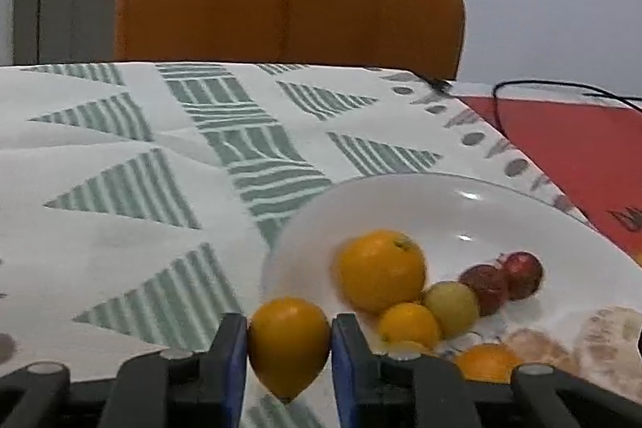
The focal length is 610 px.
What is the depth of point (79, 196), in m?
0.299
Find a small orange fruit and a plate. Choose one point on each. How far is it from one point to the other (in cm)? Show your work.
Small orange fruit: pixel (286, 330), depth ≈ 13.1 cm
Plate: pixel (462, 223), depth ≈ 30.5 cm
Difference in the image plane ≈ 9.0 cm
Depth difference = 30.5 − 13.1 = 17.4 cm
Distance = √(difference in the image plane² + depth difference²) = √(9.0² + 17.4²) = 19.6 cm
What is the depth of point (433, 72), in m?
0.794
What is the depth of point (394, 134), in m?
0.423
